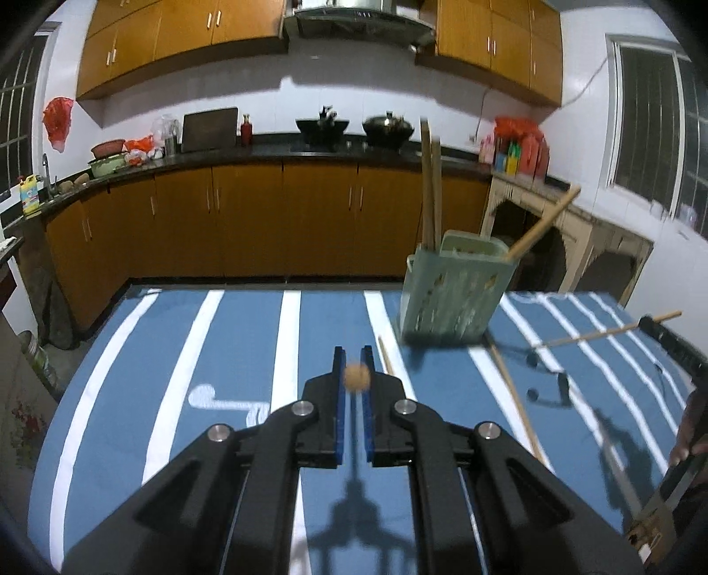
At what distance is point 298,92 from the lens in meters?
1.47

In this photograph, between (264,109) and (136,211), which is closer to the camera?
(136,211)

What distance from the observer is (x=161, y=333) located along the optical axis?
1.060ft

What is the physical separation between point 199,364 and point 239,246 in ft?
4.20

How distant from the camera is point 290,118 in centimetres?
156.2

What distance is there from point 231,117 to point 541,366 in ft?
6.71

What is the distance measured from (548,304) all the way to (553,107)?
209.9 centimetres

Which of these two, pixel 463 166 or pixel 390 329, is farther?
pixel 463 166

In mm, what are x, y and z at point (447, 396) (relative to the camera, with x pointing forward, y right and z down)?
(293, 112, 128)

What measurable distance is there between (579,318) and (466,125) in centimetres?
185.6

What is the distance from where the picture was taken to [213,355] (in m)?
0.31

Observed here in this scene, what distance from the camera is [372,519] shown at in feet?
0.55

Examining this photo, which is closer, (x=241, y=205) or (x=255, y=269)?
(x=241, y=205)

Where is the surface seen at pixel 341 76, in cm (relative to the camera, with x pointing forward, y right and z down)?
(144.0, -8.4, -145.2)

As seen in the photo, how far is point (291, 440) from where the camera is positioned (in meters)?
0.07

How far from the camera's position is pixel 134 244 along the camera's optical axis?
130.0 centimetres

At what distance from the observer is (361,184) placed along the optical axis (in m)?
1.35

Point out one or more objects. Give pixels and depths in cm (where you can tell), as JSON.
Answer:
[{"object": "pale green perforated utensil holder", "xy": [451, 287], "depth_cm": 31.0}, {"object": "counter", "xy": [265, 155], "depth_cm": 119.8}, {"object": "chopstick", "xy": [357, 377]}]
